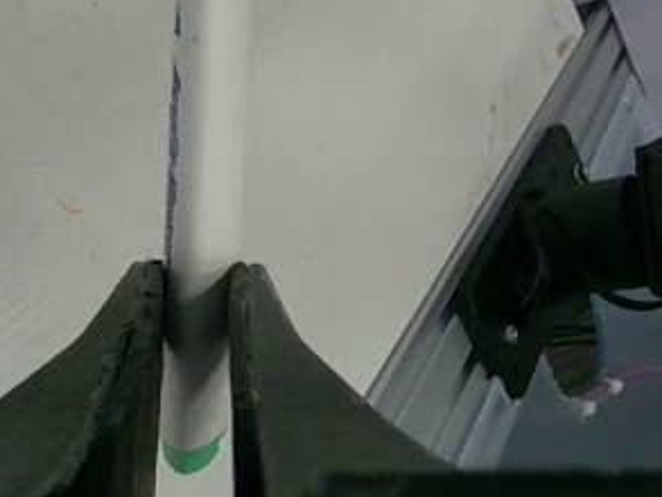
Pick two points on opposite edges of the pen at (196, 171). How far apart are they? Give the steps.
Real size ≈ 1.1 cm
Edge pixels: (169, 170), (244, 174)
Size in pixels = √((244 − 169)² + (174 − 170)²) = 75 px
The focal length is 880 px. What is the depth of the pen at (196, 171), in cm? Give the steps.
Distance from the camera = focal length × real size ÷ size in pixels = 880 × 1.1 ÷ 75 = 12.9 cm
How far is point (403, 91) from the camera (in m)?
0.463
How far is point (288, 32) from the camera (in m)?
0.397
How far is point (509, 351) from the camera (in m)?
0.466
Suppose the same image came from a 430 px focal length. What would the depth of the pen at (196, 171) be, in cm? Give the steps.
Distance from the camera = focal length × real size ÷ size in pixels = 430 × 1.1 ÷ 75 = 6.3 cm
